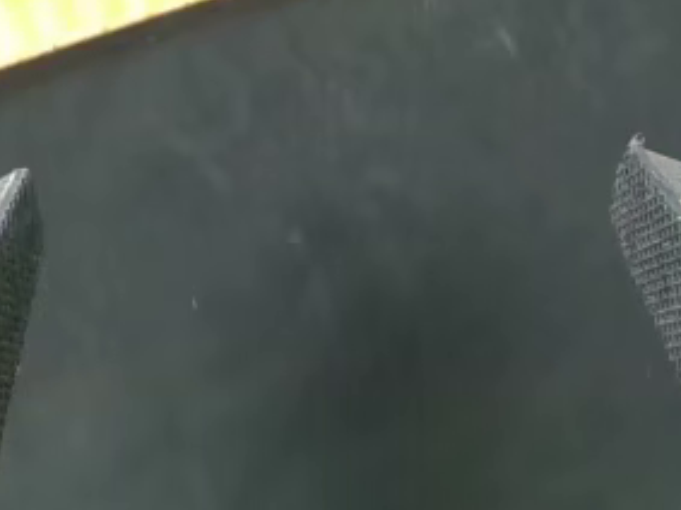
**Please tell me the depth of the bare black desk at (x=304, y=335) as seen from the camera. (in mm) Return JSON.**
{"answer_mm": 437}

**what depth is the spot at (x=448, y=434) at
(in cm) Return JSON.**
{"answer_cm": 42}

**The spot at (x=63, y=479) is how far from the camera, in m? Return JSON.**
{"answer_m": 0.39}

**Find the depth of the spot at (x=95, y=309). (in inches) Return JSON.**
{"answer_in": 17}

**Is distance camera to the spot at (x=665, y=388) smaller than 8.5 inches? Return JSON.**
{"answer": false}

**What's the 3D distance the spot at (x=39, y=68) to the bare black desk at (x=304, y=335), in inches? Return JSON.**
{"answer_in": 11}

